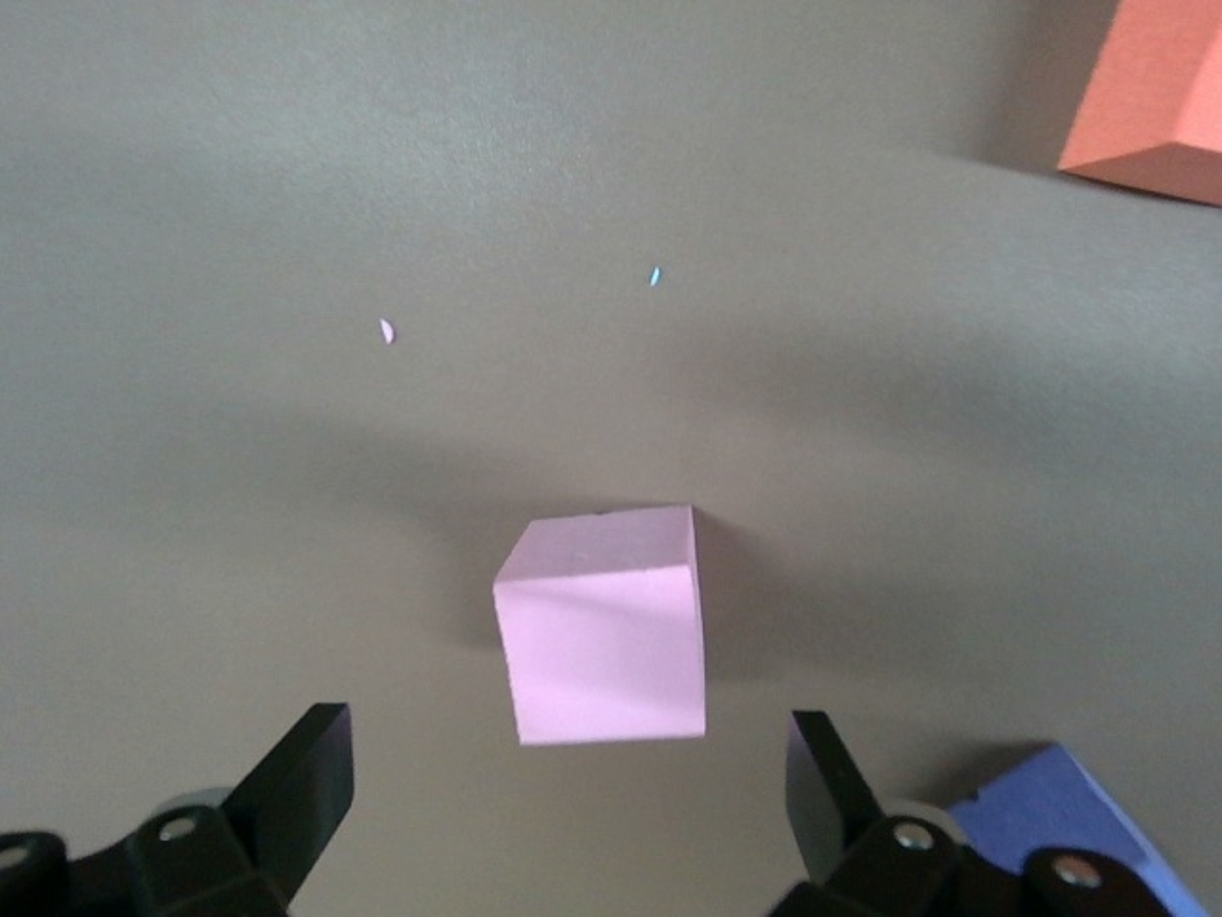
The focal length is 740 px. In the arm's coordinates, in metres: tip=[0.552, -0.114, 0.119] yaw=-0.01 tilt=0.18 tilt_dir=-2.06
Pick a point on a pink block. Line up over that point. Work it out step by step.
Pink block: at (596, 593)
Spot straight below the gripper: (602, 611)
Gap right in the picture ≈ -0.002 m
Gap up in the picture ≈ 0.006 m
Picture right, in the arm's axes = (cos(yaw), sin(yaw)) = (cos(-0.01), sin(-0.01)) = (1.000, -0.010)
Picture up, in the arm's axes = (-sin(yaw), cos(yaw)) = (0.010, 1.000)
Move = gap right * picture right + gap up * picture up = -0.002 * (1.000, -0.010) + 0.006 * (0.010, 1.000) = (-0.002, 0.006) m
Goal = tip + move = (0.552, -0.114) + (-0.002, 0.006) = (0.550, -0.108) m
Length of the move = sqrt((-0.002)^2 + 0.006^2) = 0.006 m
Lined up to begin with (within 0.02 m)? 0.006 < 0.02, so yes
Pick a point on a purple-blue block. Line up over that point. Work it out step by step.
Purple-blue block: at (1045, 803)
Spot straight below the gripper: (602, 611)
Gap right in the picture ≈ 0.165 m
Gap up in the picture ≈ -0.096 m
Picture right, in the arm's axes = (cos(yaw), sin(yaw)) = (cos(-0.01), sin(-0.01)) = (1.000, -0.010)
Picture up, in the arm's axes = (-sin(yaw), cos(yaw)) = (0.010, 1.000)
Move = gap right * picture right + gap up * picture up = 0.165 * (1.000, -0.010) + (-0.096) * (0.010, 1.000) = (0.164, -0.098) m
Goal = tip + move = (0.552, -0.114) + (0.164, -0.098) = (0.716, -0.212) m
Length of the move = sqrt(0.164^2 + (-0.098)^2) = 0.191 m
Lined up to begin with (within 0.02 m)? 0.191 >= 0.02, so no
